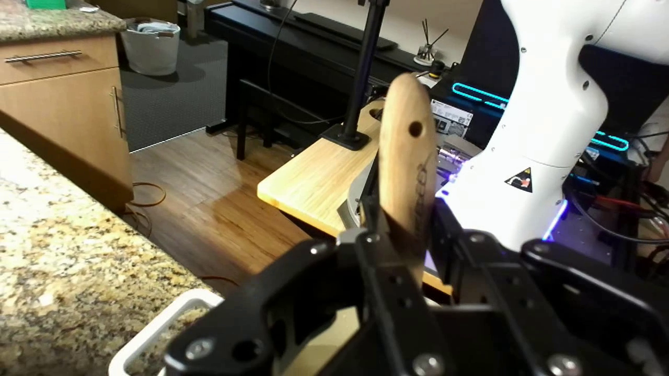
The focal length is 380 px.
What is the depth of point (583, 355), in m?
0.071
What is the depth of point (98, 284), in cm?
45.2
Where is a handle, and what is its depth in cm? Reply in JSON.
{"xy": [407, 139], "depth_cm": 14.2}
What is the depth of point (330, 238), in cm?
59.3
